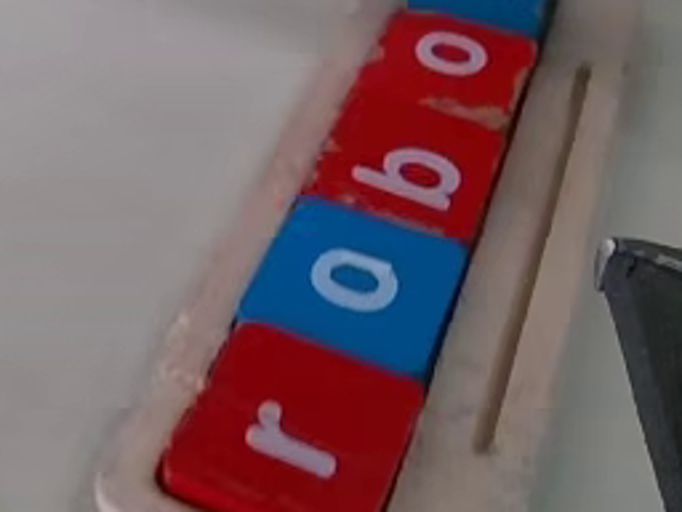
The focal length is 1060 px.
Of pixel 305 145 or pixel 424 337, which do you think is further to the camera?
pixel 305 145

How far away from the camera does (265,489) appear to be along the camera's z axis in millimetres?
152

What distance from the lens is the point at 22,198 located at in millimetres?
201

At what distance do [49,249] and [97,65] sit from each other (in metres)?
0.055

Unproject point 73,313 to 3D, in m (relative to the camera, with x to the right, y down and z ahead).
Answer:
(-0.048, 0.010, 0.186)

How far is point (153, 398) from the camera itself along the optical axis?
0.550ft

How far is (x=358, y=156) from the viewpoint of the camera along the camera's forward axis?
0.655 feet

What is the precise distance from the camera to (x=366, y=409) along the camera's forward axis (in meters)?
0.163

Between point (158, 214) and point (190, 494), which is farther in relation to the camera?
point (158, 214)

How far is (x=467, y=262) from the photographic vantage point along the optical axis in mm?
192

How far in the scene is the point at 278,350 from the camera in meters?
0.168

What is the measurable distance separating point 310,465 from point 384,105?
82 millimetres

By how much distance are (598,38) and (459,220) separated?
0.086 meters

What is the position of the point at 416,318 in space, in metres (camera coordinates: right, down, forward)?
(0.012, 0.010, 0.175)

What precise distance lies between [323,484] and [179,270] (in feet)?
0.192

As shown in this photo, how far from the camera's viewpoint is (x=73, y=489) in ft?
0.540

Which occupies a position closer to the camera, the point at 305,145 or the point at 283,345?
the point at 283,345

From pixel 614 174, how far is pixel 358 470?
103 mm

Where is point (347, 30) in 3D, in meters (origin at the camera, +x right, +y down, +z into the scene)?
(0.001, -0.052, 0.244)

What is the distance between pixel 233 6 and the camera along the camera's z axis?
0.251 m

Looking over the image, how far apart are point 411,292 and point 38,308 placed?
0.066 meters
